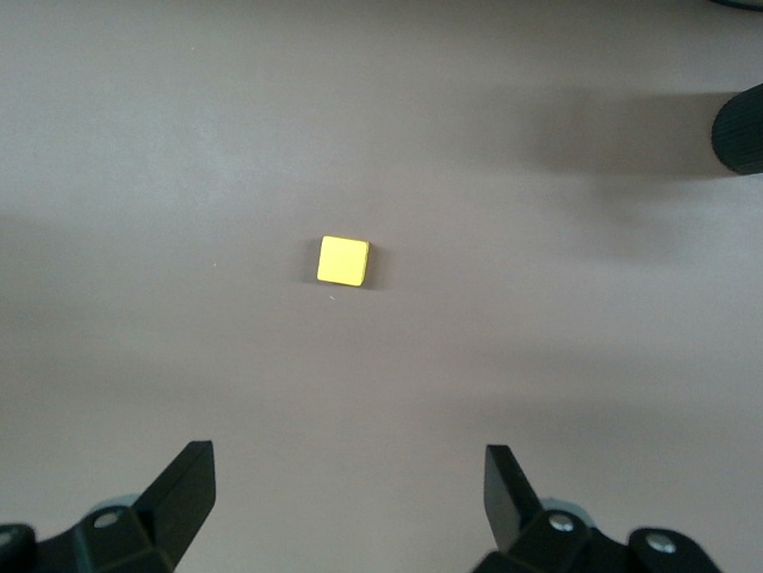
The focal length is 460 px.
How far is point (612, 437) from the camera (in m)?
0.580
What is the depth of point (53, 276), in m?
0.574
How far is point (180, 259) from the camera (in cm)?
56.8
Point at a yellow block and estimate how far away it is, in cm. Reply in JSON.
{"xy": [342, 262], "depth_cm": 51.5}
